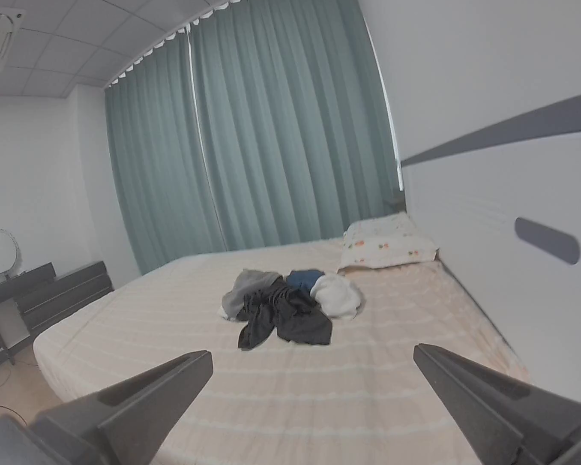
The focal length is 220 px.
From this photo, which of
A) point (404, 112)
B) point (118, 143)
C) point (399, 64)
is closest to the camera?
point (399, 64)

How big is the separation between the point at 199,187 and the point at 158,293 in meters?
1.311

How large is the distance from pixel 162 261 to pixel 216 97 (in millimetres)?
2019

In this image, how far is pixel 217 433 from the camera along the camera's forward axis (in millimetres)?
315

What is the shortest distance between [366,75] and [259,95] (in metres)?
0.930

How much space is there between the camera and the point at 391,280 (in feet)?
2.508

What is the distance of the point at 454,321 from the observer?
448 mm

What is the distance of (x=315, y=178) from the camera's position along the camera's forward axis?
182.7 cm

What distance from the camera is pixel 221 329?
69.6 cm

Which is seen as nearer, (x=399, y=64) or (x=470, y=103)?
(x=470, y=103)

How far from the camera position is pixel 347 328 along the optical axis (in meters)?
0.563

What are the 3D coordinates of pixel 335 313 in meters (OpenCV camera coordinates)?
(0.129, 0.235, 0.612)

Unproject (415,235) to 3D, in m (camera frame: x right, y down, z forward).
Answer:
(0.546, 0.010, 0.883)

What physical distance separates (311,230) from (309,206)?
0.705 feet

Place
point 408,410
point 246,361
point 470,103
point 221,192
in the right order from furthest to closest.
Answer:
point 221,192 → point 246,361 → point 470,103 → point 408,410

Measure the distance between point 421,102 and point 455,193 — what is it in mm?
436

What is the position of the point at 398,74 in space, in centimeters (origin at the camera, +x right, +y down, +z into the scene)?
(54.7, -83.0, 93.0)

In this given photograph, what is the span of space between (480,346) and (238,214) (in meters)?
2.046

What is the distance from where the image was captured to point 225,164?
6.695 ft

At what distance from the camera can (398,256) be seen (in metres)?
0.841

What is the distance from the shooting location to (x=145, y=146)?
229.5 centimetres

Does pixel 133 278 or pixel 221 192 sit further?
pixel 133 278

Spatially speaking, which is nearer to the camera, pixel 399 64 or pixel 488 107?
pixel 488 107
